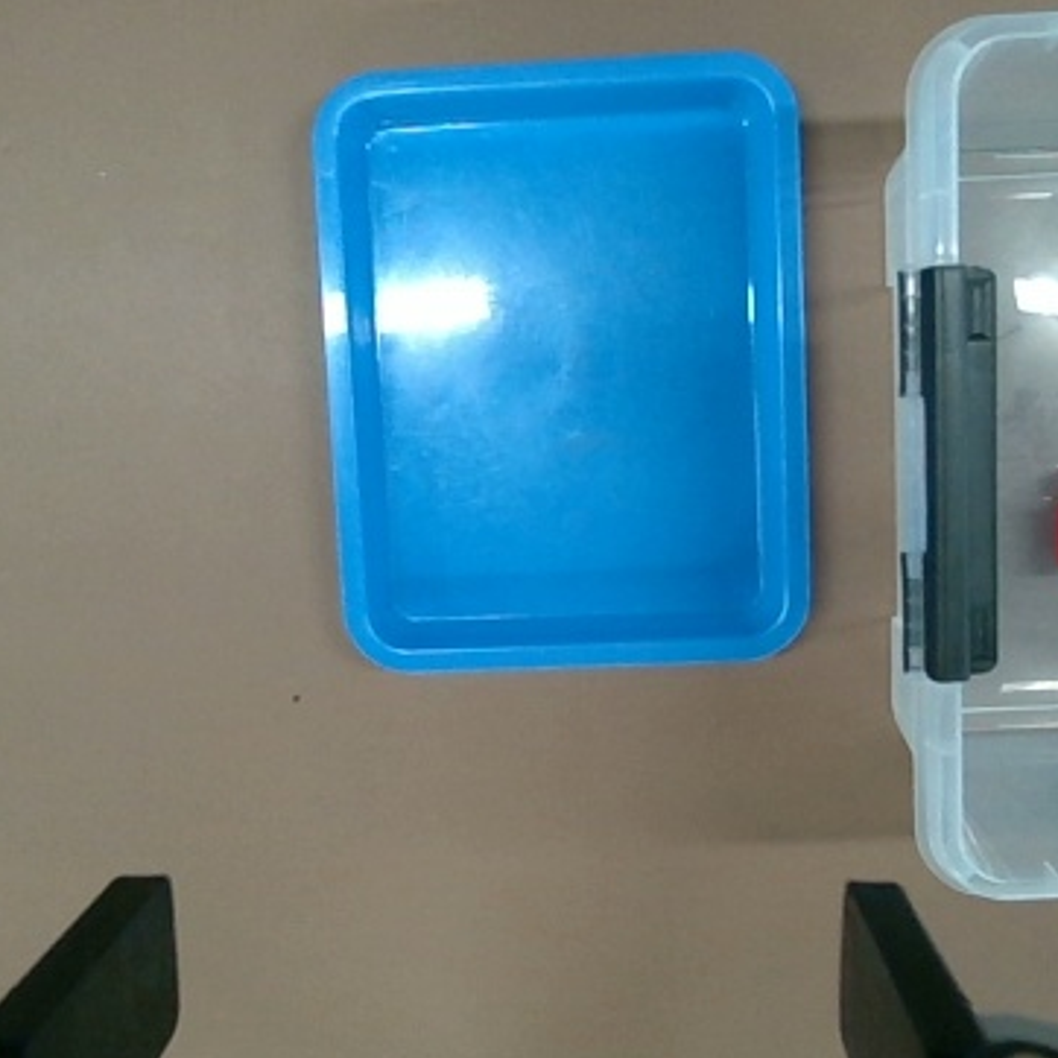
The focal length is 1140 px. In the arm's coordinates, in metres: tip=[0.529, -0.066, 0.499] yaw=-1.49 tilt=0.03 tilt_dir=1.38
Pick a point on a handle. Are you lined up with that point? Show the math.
Handle: pixel (945, 477)
Going straight down, the gripper lands at: (590, 559)
Offset right in the image ≈ 0.157 m
Offset up in the image ≈ 0.052 m
Image right, in the arm's axes = (cos(yaw), sin(yaw)) = (cos(-1.49), sin(-1.49)) = (0.081, -0.997)
Image up, in the arm's axes = (-sin(yaw), cos(yaw)) = (0.997, 0.081)
Move = offset right × image right + offset up × image up = 0.157 × (0.081, -0.997) + 0.052 × (0.997, 0.081) = (0.065, -0.152) m
Goal = tip + move = (0.529, -0.066) + (0.065, -0.152) = (0.594, -0.218) m
Distance to move = √(0.065² + (-0.152)²) = 0.165 m
Lined up (within 0.02 m)? 0.165 ≥ 0.02, so no
